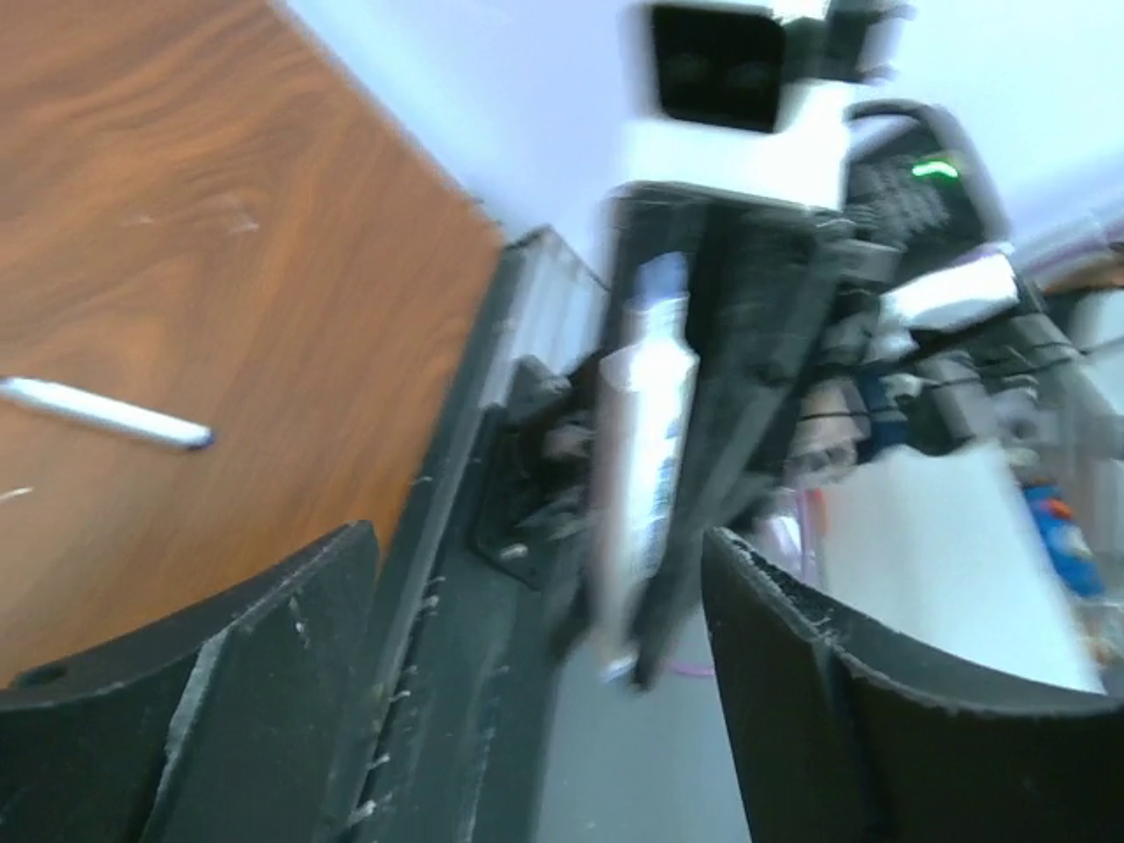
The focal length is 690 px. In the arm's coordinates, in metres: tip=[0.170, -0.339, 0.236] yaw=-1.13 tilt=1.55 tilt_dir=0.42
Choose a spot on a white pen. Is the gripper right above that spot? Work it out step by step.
White pen: pixel (44, 396)
Where the gripper would land: (535, 540)
Offset right in the picture ≈ -0.085 m
Offset up in the picture ≈ 0.118 m
Picture right, in the arm's axes = (cos(yaw), sin(yaw)) = (cos(-1.13), sin(-1.13)) = (0.427, -0.904)
Picture up, in the arm's axes = (-sin(yaw), cos(yaw)) = (0.904, 0.427)
Move = offset right · picture right + offset up · picture up = -0.085 · (0.427, -0.904) + 0.118 · (0.904, 0.427) = (0.070, 0.127) m
Target = tip + move = (0.170, -0.339) + (0.070, 0.127) = (0.240, -0.212) m
Length of the move = √(0.070² + 0.127²) = 0.145 m
Lined up (within 0.02 m)? 0.145 ≥ 0.02, so no
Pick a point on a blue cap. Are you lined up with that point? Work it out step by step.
Blue cap: pixel (661, 280)
Where the gripper would land: (535, 540)
Offset right in the picture ≈ 0.010 m
Offset up in the picture ≈ 0.070 m
Picture right, in the arm's axes = (cos(yaw), sin(yaw)) = (cos(-1.13), sin(-1.13)) = (0.427, -0.904)
Picture up, in the arm's axes = (-sin(yaw), cos(yaw)) = (0.904, 0.427)
Move = offset right · picture right + offset up · picture up = 0.010 · (0.427, -0.904) + 0.070 · (0.904, 0.427) = (0.068, 0.021) m
Target = tip + move = (0.170, -0.339) + (0.068, 0.021) = (0.238, -0.318) m
Length of the move = √(0.068² + 0.021²) = 0.071 m
Lined up (within 0.02 m)? 0.071 ≥ 0.02, so no
